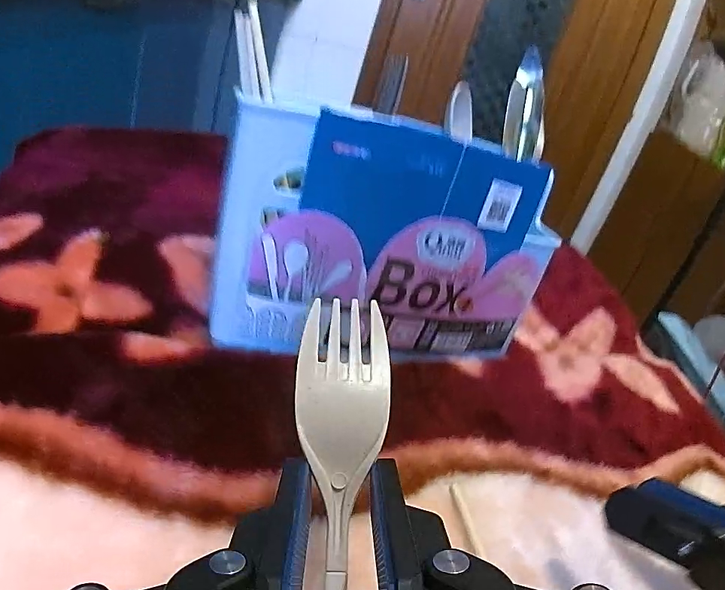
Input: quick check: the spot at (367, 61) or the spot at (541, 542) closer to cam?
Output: the spot at (541, 542)
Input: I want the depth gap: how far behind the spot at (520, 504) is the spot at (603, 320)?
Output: 7.6 in
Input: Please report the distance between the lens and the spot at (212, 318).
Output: 8.9 in
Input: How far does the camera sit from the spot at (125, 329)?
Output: 9.1 in
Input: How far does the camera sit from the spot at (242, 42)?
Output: 8.1 in
